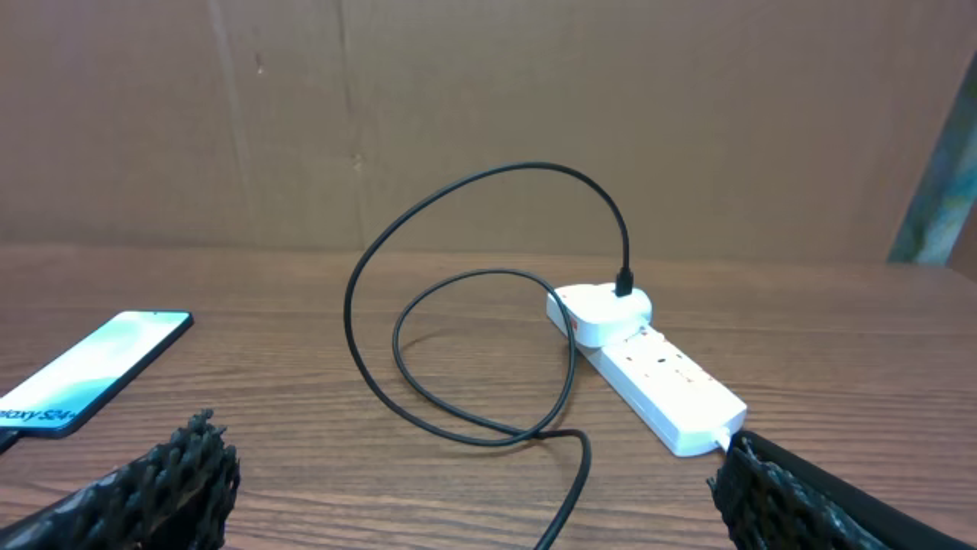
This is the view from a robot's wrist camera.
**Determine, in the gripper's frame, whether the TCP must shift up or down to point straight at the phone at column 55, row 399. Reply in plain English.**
Move down.

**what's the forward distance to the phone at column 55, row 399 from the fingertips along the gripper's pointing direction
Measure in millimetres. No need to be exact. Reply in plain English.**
Approximately 220 millimeters.

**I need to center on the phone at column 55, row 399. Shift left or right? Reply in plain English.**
Easy: left.

